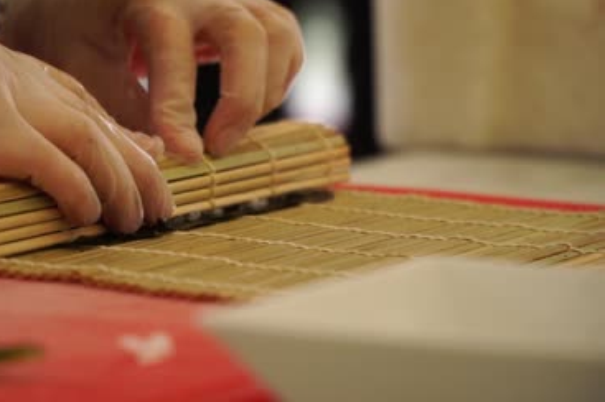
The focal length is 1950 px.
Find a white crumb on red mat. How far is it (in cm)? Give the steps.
Position in the image: (147, 346)
Edges: (117, 345), (172, 350)
Size in the image = sqrt((172 - 117)^2 + (350 - 345)^2) = 55 px
Actual size ≈ 2.6 cm
Depth = focal length * actual size / size in the image = 1950 * 2.6 / 55 = 92.2 cm
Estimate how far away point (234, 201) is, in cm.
127.2
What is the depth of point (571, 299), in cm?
87.6
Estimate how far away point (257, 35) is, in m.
1.31
